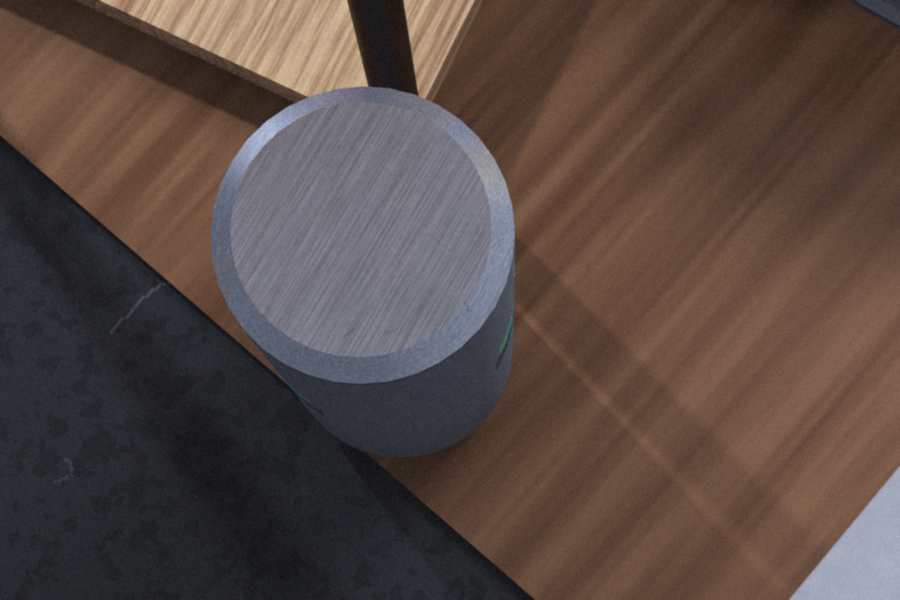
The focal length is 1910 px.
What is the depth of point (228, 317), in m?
0.462
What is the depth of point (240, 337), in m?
0.461
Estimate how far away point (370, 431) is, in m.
0.399
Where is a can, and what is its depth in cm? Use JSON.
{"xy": [373, 265], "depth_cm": 32.7}
